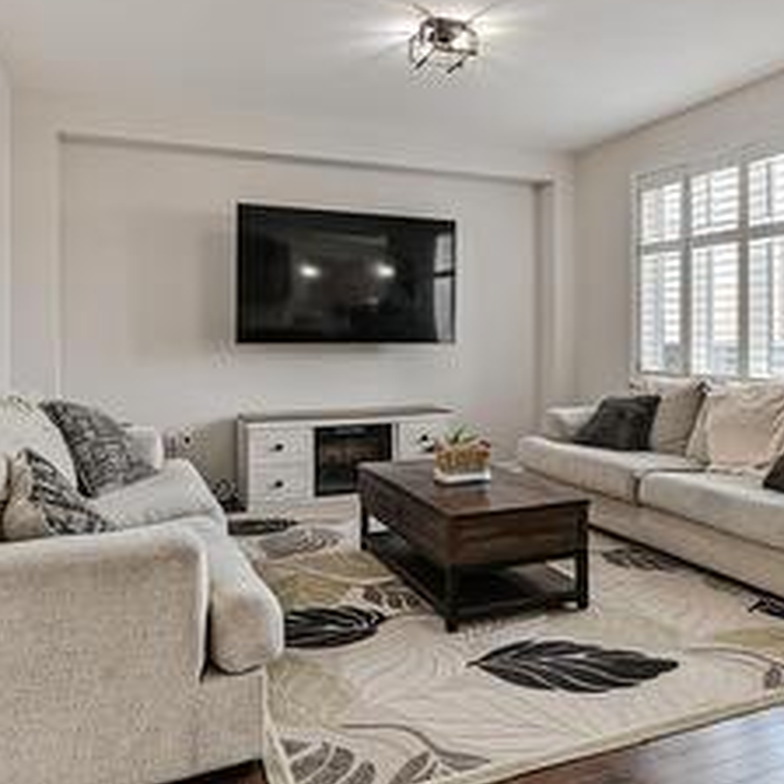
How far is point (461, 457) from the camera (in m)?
3.420
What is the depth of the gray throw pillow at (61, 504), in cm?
202.1
